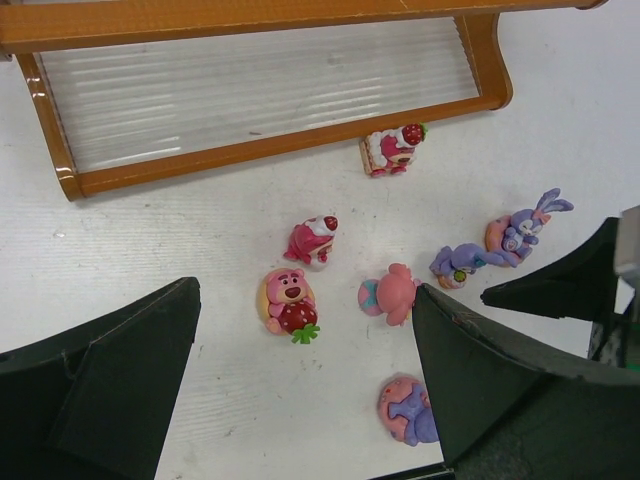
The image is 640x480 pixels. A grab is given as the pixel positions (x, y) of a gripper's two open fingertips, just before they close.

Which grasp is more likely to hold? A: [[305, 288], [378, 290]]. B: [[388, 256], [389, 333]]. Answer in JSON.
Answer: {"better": "B", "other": "finger_hits_object"}

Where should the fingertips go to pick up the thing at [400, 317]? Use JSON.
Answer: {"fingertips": [[379, 335], [392, 253]]}

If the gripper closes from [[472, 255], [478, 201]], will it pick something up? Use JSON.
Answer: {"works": false, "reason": "finger_hits_object"}

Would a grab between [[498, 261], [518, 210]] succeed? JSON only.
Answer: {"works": false, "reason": "finger_hits_object"}

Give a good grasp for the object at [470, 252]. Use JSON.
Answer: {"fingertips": [[479, 241], [484, 280]]}

